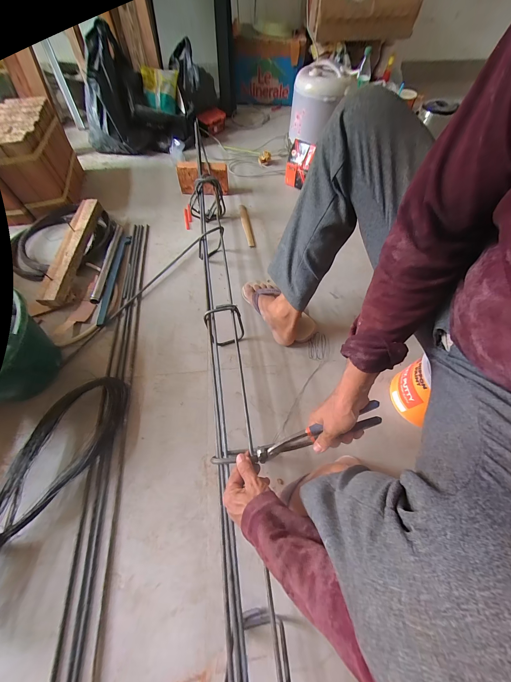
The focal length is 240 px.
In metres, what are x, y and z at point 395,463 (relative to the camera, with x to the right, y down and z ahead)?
(0.307, 0.268, 0.535)

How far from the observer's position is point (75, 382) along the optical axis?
2.047 ft

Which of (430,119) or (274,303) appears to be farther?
(430,119)

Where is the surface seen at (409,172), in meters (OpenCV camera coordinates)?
(0.226, -0.247, 0.359)

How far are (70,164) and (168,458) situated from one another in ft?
3.738

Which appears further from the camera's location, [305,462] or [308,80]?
[308,80]

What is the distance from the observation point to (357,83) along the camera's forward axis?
1.172 m

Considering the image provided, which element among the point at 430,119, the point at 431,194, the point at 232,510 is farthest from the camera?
the point at 430,119

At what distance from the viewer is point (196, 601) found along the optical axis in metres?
0.432

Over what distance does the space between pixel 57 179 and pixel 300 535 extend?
1.211 metres

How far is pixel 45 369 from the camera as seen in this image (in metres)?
0.585

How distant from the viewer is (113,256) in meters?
0.806

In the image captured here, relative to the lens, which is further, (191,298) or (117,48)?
(117,48)

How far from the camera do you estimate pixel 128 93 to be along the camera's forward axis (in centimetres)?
94.0

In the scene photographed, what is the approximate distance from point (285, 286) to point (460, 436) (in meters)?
0.436

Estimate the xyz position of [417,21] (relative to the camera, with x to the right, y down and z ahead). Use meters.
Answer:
(0.846, -1.668, 1.279)

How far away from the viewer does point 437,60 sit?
154.5cm

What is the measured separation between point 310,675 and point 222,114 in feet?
5.821

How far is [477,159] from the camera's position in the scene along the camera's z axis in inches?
8.00

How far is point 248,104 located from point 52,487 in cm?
179.2

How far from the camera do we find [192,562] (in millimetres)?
458

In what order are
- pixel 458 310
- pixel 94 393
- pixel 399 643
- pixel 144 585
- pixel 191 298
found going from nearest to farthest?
pixel 399 643, pixel 458 310, pixel 144 585, pixel 94 393, pixel 191 298

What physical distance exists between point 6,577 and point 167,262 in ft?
2.616
